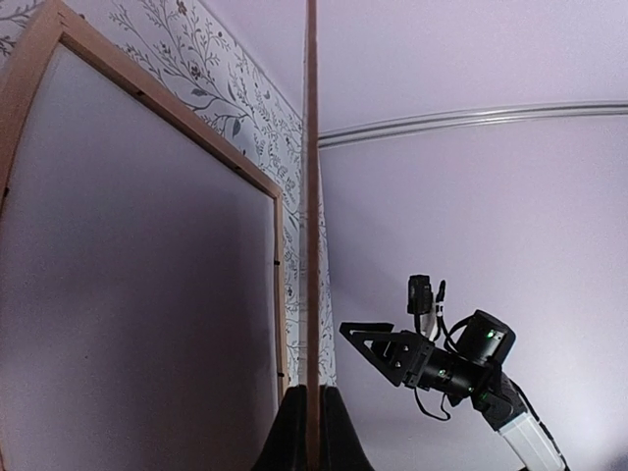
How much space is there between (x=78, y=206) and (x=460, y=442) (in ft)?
2.704

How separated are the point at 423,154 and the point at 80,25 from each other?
71.4cm

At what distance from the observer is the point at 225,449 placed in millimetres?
244

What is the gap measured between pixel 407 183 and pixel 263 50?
439 mm

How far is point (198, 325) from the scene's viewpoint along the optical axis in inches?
9.73

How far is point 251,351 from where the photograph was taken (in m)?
0.322

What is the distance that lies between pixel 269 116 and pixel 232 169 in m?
0.190

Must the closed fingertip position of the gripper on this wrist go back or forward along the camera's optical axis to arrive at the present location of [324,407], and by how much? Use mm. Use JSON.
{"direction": "back", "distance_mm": 17}

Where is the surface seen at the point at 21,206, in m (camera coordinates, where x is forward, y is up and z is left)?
(0.117, 0.012, 0.137)

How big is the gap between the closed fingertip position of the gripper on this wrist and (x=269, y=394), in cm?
28.6

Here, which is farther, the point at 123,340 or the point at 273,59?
the point at 273,59

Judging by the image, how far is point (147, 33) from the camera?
227 mm

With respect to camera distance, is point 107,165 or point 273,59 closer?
point 107,165

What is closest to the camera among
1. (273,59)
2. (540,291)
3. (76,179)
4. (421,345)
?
(76,179)

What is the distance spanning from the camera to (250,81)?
425 mm

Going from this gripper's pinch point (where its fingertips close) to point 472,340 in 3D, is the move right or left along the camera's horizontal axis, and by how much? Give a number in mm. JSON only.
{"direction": "right", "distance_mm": 214}

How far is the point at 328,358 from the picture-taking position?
631 millimetres

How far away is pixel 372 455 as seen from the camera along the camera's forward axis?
66.8 cm

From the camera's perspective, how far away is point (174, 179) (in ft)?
0.779

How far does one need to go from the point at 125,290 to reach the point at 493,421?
0.462m

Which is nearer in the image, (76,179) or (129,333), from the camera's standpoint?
(76,179)

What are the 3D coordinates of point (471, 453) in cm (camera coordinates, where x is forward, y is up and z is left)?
(59.7, -51.8, -37.2)

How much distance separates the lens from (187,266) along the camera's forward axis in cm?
24.6

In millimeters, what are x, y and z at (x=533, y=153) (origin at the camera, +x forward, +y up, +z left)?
(653, 181, -521)

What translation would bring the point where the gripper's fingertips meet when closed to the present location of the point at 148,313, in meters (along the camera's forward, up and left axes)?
(0.103, -0.002, 0.106)

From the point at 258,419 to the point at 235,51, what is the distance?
438 millimetres

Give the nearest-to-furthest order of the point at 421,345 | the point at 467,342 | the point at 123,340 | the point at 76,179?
the point at 76,179, the point at 123,340, the point at 421,345, the point at 467,342
